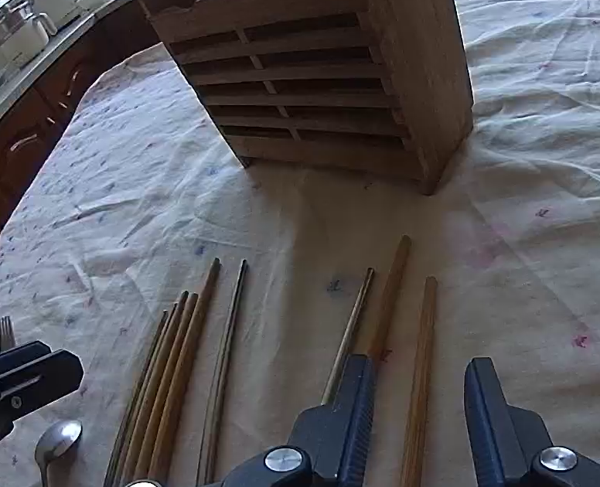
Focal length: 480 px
depth check: pixel [136, 5] vs pixel [574, 175], which is farther

Pixel [136, 5], by depth.

In this picture, how far from the camera is the holder located at [319, 57] in millimeters?

Around 195 millimetres.

how far away is pixel [496, 127] from the camera in this shot
(Unit: millimeters)

Its depth is about 228 millimetres.

Give me the depth of pixel [404, 302]. (Unit: millimeters)

About 188 millimetres.

Please report the distance between the lens and pixel [316, 346]. (Unit: millimeters)

193 millimetres.

